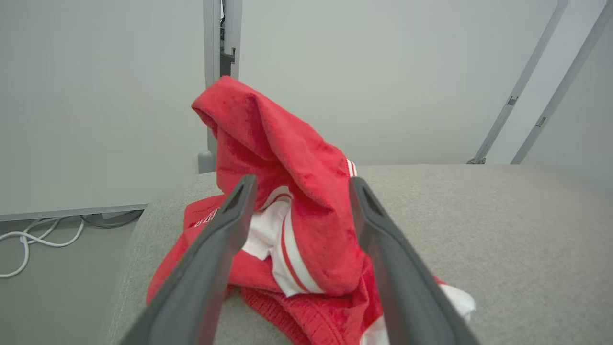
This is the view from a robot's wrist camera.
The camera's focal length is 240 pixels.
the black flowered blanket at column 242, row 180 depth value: No black flowered blanket in this image
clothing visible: True
